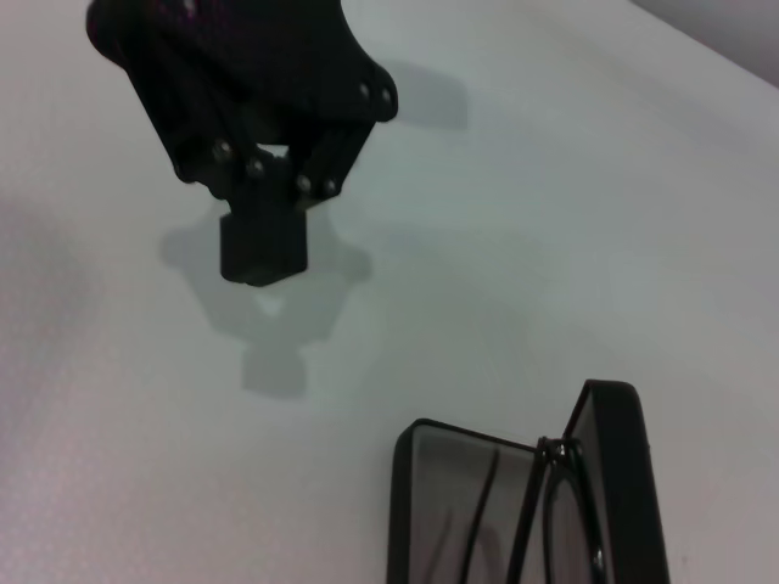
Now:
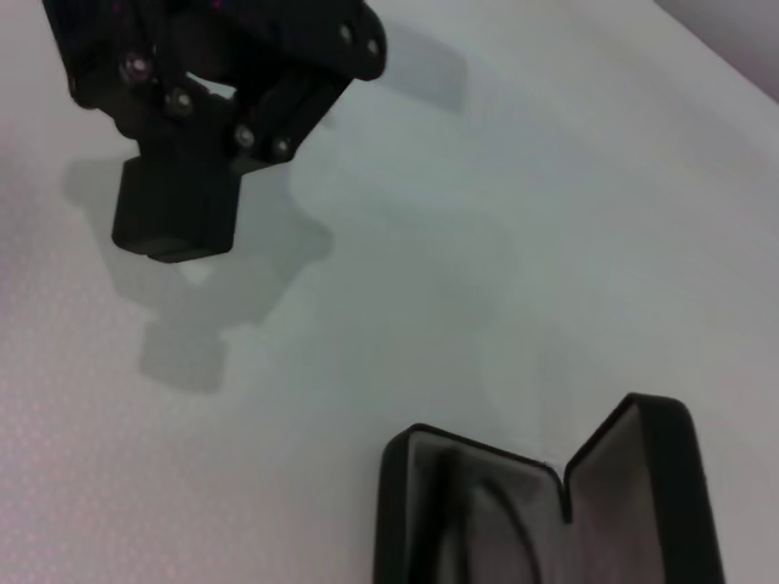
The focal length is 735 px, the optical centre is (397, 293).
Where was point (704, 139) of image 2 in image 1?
[709, 134]
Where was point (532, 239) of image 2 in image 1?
[534, 249]
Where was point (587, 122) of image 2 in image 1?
[586, 134]
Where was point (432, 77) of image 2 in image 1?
[432, 113]
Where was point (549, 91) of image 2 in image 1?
[546, 110]
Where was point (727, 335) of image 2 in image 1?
[737, 320]
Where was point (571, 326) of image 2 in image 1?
[575, 326]
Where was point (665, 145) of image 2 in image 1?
[667, 145]
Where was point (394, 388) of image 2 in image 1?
[408, 394]
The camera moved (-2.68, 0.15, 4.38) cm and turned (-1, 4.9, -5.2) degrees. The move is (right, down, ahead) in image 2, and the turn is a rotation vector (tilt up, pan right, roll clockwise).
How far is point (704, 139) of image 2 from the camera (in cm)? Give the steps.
In image 1: (709, 134)
Lens distortion: small
Without the rotation = (709, 134) rotated by (1, -4.9, 5.2) degrees = (651, 151)
Disparity in x = 651 - 704 = -53 px
Pixels from centre = 651 - 397 = 254 px
Depth = (focal length × move right - pixels from centre × move ahead) / disparity = (735 × (-2.68) - 254 × 4.38) / (-53) = (-1969.8 - 1112.52) / (-53) = -3082.32 / (-53) = 58.2 cm
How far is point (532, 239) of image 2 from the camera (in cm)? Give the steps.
In image 1: (534, 249)
Lens distortion: small
Without the rotation = (534, 249) rotated by (1, -4.9, 5.2) degrees = (474, 246)
Disparity in x = 474 - 532 = -58 px
Pixels from centre = 474 - 397 = 77 px
Depth = (focal length × move right - pixels from centre × move ahead) / disparity = (735 × (-2.68) - 77 × 4.38) / (-58) = (-1969.8 - 337.26) / (-58) = -2307.06 / (-58) = 39.8 cm
